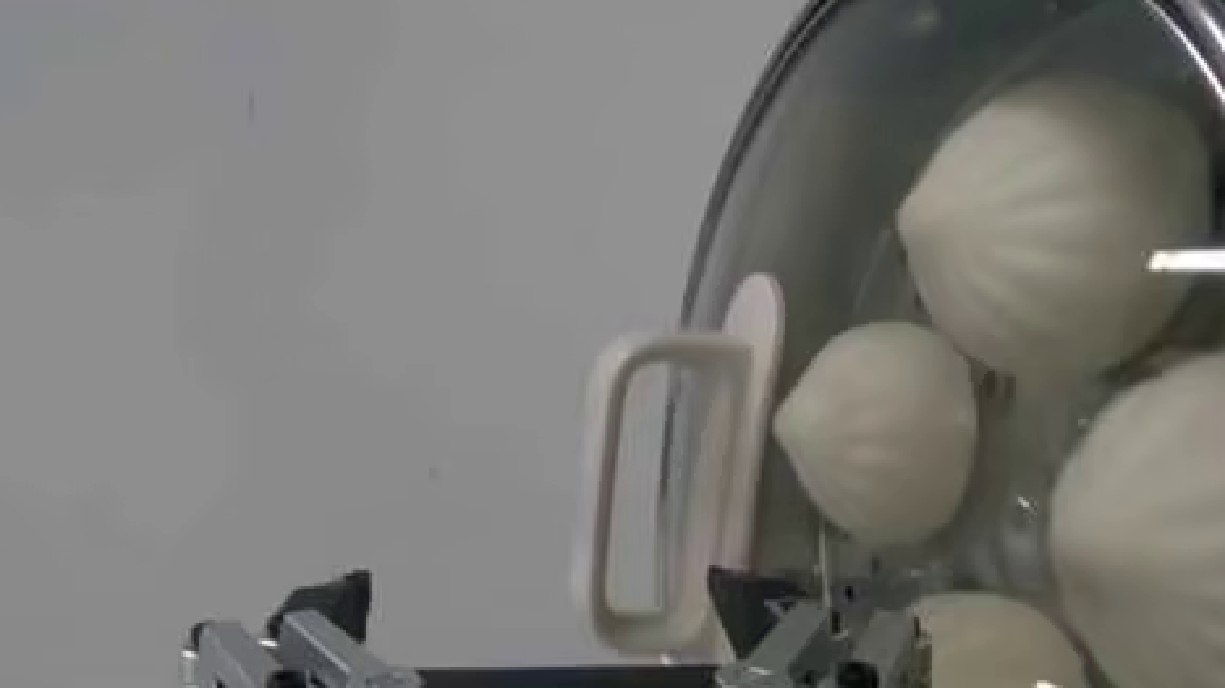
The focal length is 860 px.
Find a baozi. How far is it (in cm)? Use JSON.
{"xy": [1056, 210], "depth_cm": 20.2}
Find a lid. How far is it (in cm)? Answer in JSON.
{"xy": [807, 184], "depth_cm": 30.0}
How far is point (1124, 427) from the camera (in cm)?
17.7
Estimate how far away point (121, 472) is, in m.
0.57
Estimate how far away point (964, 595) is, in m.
0.27
